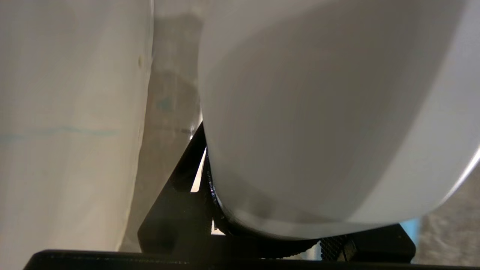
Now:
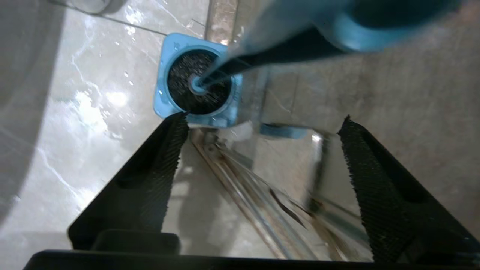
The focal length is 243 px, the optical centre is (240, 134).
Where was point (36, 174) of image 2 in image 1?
out of view
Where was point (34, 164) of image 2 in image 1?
out of view
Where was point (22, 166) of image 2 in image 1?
out of view
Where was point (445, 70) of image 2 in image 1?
out of view
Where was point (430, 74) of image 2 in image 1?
out of view
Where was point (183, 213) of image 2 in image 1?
out of view
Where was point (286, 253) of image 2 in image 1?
out of view
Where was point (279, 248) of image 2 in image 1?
out of view
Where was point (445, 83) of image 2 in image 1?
out of view
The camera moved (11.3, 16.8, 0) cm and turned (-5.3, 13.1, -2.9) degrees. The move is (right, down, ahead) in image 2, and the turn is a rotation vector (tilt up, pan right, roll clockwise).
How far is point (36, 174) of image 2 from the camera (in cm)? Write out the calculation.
Match in image 1: out of view, so can't triangulate
Depth by eye ≈ 38.1 cm
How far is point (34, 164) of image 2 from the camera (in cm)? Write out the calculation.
Match in image 1: out of view, so can't triangulate
Depth by eye ≈ 37.9 cm
